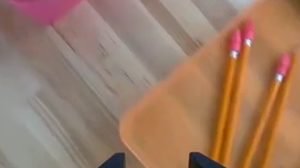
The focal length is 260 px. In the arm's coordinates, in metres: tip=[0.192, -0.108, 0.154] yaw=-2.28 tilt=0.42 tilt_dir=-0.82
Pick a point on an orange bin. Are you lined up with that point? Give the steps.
Orange bin: at (293, 127)
Where the gripper would land: (138, 146)
Gap right in the picture ≈ 0.175 m
Gap up in the picture ≈ 0.021 m
Picture right, in the arm's axes = (cos(yaw), sin(yaw)) = (cos(-2.28), sin(-2.28)) = (-0.651, -0.759)
Picture up, in the arm's axes = (-sin(yaw), cos(yaw)) = (0.759, -0.651)
Move = gap right × picture right + gap up × picture up = 0.175 × (-0.651, -0.759) + 0.021 × (0.759, -0.651) = (-0.098, -0.146) m
Goal = tip + move = (0.192, -0.108) + (-0.098, -0.146) = (0.094, -0.254) m
Length of the move = √((-0.098)² + (-0.146)²) = 0.176 m
Lined up (within 0.02 m)? 0.176 ≥ 0.02, so no
